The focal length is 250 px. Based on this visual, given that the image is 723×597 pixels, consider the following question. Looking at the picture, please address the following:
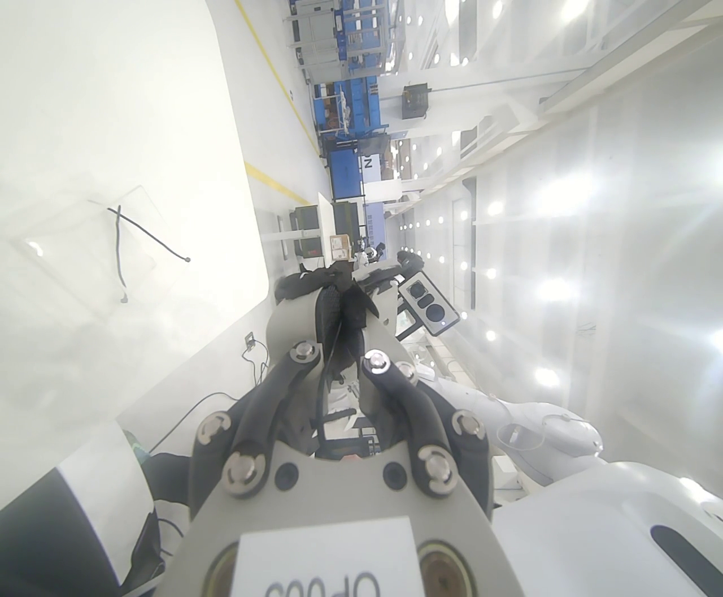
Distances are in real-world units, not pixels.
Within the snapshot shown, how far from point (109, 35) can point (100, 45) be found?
0.083 ft

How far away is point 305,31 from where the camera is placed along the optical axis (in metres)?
4.07

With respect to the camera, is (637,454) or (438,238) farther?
(438,238)

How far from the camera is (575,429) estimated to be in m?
0.43

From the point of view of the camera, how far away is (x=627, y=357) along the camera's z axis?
10.194ft

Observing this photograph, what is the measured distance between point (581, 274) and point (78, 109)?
485.9 centimetres

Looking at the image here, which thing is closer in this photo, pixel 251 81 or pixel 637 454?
pixel 251 81

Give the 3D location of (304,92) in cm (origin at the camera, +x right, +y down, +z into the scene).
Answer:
(-75.7, -357.2, 442.7)

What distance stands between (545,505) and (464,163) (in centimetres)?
618.7

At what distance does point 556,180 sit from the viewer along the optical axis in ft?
12.56

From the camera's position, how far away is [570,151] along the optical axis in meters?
3.63

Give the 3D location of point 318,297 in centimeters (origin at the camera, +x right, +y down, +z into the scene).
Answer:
(-1.3, 0.0, 11.3)

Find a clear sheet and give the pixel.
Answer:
[68,226]

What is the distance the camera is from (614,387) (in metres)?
3.25

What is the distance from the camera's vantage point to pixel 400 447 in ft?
0.22

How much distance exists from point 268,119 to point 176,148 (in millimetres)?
2914

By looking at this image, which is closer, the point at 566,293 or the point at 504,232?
the point at 566,293

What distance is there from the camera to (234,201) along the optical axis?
503 mm
